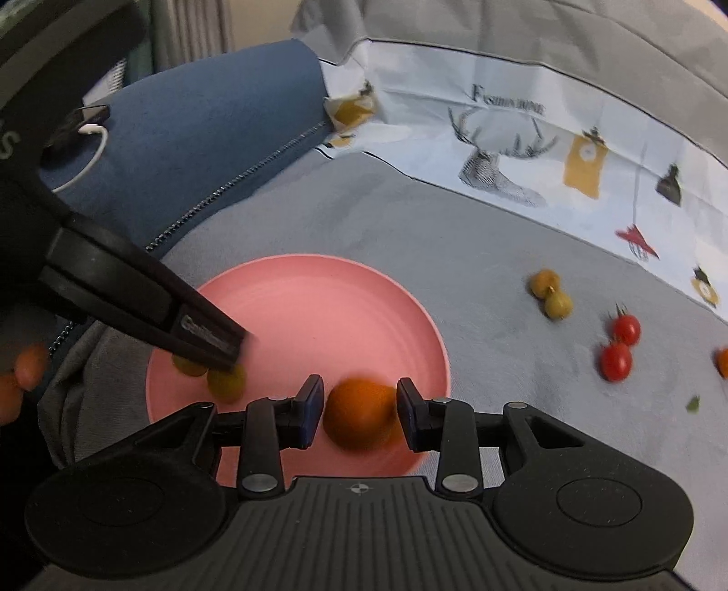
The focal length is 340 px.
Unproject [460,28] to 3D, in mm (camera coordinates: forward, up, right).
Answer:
(384, 430, 156)

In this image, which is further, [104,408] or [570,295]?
[570,295]

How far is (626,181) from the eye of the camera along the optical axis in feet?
1.29

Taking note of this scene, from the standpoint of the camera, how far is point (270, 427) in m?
0.08

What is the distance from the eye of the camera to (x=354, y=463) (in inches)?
7.23

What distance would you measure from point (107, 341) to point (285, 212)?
0.21 meters

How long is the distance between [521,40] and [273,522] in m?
0.60

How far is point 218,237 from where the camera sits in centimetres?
29.6

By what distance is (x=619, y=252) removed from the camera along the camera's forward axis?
1.119ft

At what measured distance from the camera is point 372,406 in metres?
0.12

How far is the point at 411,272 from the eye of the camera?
12.08 inches

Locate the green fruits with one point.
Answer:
(219,378)

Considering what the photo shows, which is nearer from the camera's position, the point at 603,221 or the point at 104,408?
the point at 104,408

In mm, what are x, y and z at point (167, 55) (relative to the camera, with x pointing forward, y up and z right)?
(524, 570, -441)

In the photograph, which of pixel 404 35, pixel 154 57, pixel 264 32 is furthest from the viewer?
pixel 264 32

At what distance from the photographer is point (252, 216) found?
1.057 feet

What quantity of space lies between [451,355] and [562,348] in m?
0.10

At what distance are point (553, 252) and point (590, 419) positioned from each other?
0.657 feet
